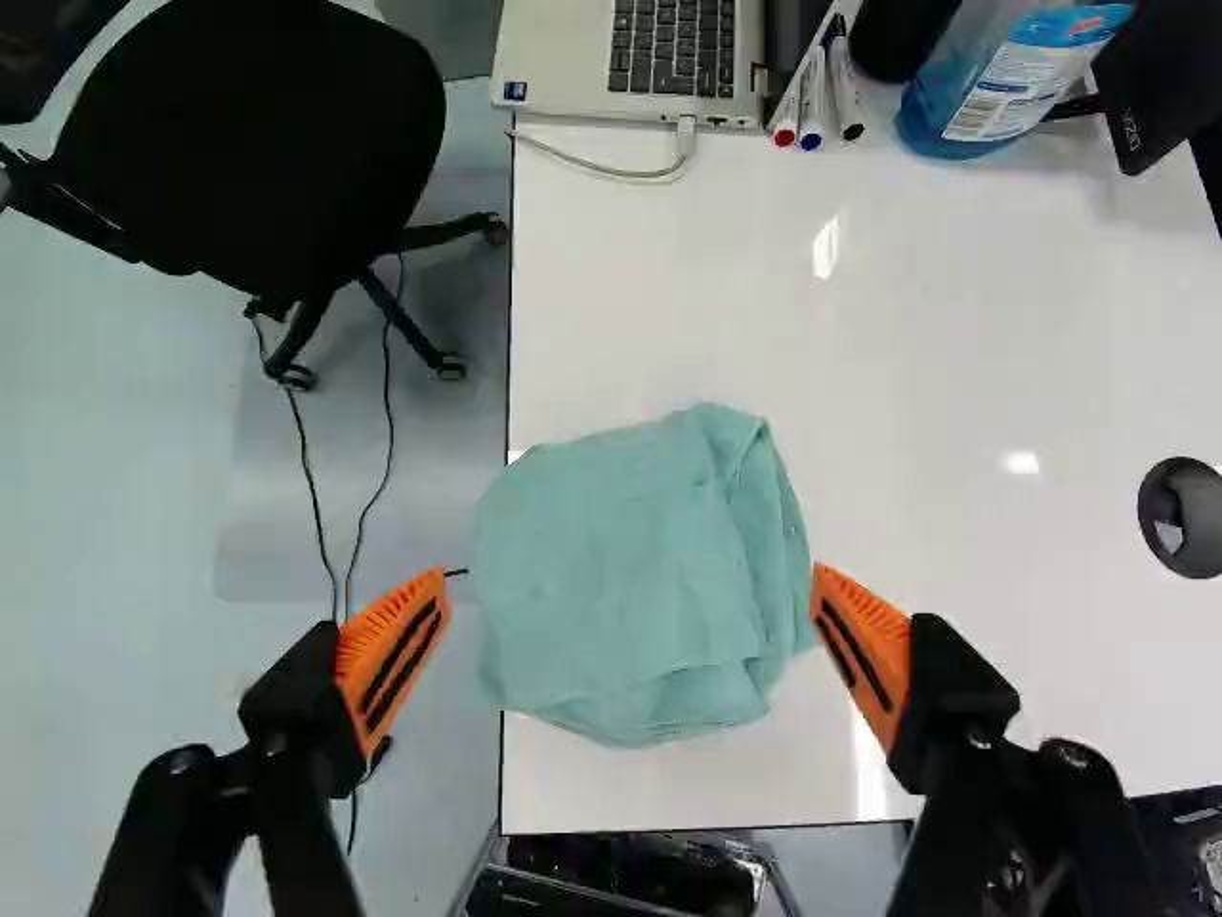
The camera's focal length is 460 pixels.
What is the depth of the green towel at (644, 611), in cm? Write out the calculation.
Actual span: about 20.6 cm
Opposite edges: (603, 433), (674, 738)
Span in the image = sqrt((674 - 603)^2 + (738 - 433)^2) = 313 px
Depth = focal length * actual span / span in the image = 460 * 20.6 / 313 = 30.3 cm
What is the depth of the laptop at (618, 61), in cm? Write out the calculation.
Actual span: about 21.9 cm
Opposite edges: (495, 59), (759, 65)
Span in the image = sqrt((759 - 495)^2 + (65 - 59)^2) = 264 px
Depth = focal length * actual span / span in the image = 460 * 21.9 / 264 = 38.2 cm
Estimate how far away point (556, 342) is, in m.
0.35
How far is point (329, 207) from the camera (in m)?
0.64
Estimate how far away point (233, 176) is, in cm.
64.1
